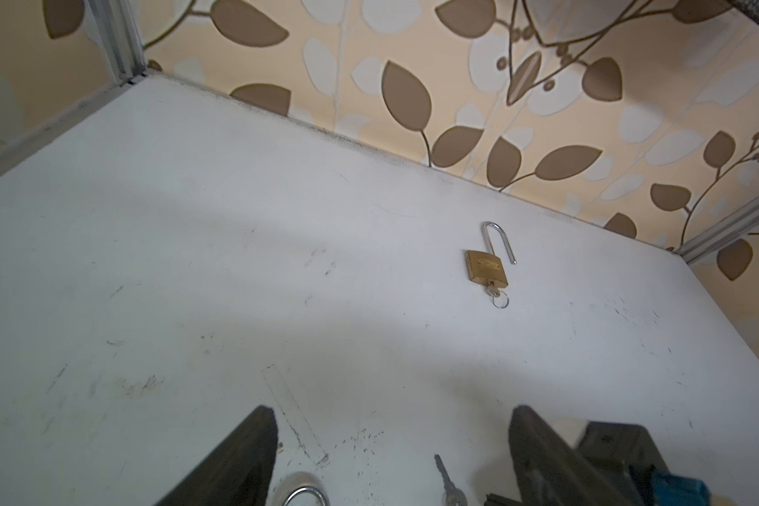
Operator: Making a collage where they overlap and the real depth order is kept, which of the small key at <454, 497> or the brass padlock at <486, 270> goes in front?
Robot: the small key
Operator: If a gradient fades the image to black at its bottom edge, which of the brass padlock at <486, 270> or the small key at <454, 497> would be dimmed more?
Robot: the small key
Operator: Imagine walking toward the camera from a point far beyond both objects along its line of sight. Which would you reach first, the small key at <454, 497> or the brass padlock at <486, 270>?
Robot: the brass padlock
